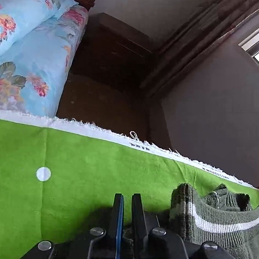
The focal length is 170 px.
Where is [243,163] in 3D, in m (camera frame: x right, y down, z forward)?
(0.570, 0.149, 0.686)

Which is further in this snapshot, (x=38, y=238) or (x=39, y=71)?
(x=39, y=71)

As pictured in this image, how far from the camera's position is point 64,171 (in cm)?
10.8

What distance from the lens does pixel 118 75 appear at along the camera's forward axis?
127.8 centimetres

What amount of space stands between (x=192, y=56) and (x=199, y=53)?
5.5 cm

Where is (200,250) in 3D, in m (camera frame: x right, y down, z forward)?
(0.034, 0.055, 0.058)

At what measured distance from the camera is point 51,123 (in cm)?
12.9

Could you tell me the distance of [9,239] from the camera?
0.06 meters

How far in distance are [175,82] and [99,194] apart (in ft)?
4.08

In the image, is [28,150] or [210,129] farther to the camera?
[210,129]

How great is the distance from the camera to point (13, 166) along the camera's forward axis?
86 millimetres

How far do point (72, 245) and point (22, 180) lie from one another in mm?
53

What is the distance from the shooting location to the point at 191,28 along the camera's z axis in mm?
1036

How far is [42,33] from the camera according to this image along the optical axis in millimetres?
529

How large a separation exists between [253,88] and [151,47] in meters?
0.81

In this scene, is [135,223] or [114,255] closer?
[114,255]

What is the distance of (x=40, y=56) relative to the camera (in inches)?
17.81

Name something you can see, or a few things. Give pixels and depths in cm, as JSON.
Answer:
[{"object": "sweater", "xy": [221, 225], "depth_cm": 15.1}]
